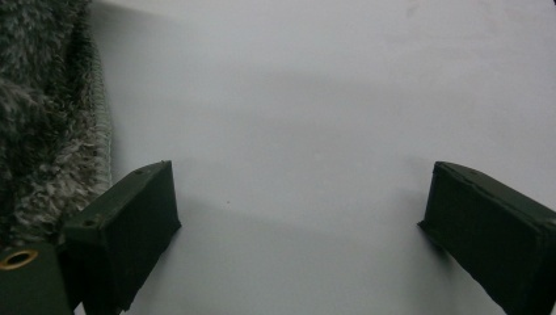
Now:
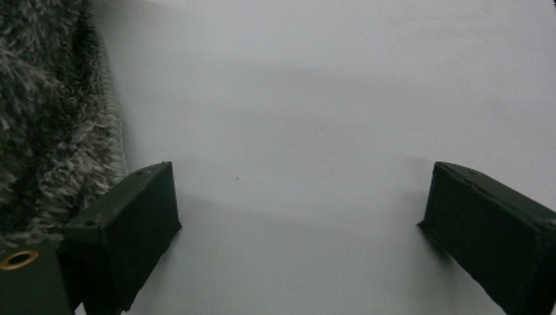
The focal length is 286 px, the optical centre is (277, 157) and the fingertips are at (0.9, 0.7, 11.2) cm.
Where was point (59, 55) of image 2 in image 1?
[49, 69]
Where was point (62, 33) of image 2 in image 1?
[53, 46]
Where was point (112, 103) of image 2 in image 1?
[102, 119]
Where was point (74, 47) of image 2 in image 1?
[66, 60]
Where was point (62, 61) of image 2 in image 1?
[52, 74]
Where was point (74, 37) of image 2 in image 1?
[67, 49]
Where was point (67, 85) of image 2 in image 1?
[57, 100]
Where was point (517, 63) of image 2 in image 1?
[522, 85]
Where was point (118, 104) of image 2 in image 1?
[109, 120]
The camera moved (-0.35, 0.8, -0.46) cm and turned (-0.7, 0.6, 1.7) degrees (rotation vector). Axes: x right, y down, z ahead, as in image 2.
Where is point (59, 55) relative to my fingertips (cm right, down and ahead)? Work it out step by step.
Match in image 1: (49, 69)
Lens distortion: small
Without the rotation = (49, 69) rotated by (0.7, -0.6, -1.7) degrees = (41, 71)
Parallax in x = 41 - 59 = -18 px
Pixels from centre = 41 - 277 = -236 px
Depth = (focal length × move right - pixels from centre × move ahead) / parallax = (286 × (-0.35) - (-236) × (-0.46)) / (-18) = (-100.1 - 108.56) / (-18) = -208.66 / (-18) = 11.6 cm
Right of the camera ≈ -9.0 cm
Down from the camera ≈ -4.2 cm
Offset = (right, down, depth) - fingertips = (-9.0, -4.2, 11.6) - (0.9, 0.7, 11.2) = (-9.9, -4.9, 0.4) cm
Between the fingers? no
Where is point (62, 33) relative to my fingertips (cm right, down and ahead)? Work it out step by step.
Match in image 1: (53, 46)
Lens distortion: small
Without the rotation = (53, 46) rotated by (0.7, -0.6, -1.7) degrees = (44, 48)
Parallax in x = 44 - 62 = -18 px
Pixels from centre = 44 - 277 = -233 px
Depth = (focal length × move right - pixels from centre × move ahead) / parallax = (286 × (-0.35) - (-233) × (-0.46)) / (-18) = (-100.1 - 107.18) / (-18) = -207.28 / (-18) = 11.5 cm
Right of the camera = (x - centre x) × depth / focal length = (62 - 277) × 11.5 / 286 = -8.6 cm
Down from the camera = (y - centre y) × depth / focal length = (33 - 157) × 11.5 / 286 = -5.0 cm
Offset = (right, down, depth) - fingertips = (-8.6, -5.0, 11.5) - (0.9, 0.7, 11.2) = (-9.5, -5.7, 0.3) cm
Between the fingers? no
